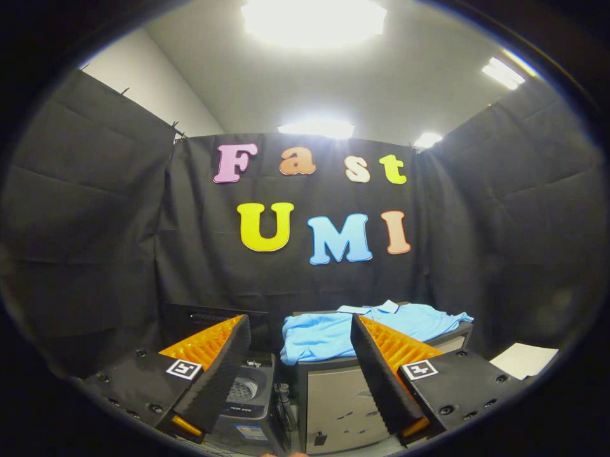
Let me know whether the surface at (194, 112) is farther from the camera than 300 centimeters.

no

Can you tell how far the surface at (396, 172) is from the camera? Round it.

~137 centimeters

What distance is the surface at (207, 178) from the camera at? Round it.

~113 centimeters

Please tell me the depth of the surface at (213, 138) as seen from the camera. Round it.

~123 centimeters

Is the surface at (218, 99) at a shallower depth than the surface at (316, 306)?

no

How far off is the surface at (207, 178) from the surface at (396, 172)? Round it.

~128 centimeters

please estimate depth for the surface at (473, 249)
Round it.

~89 centimeters

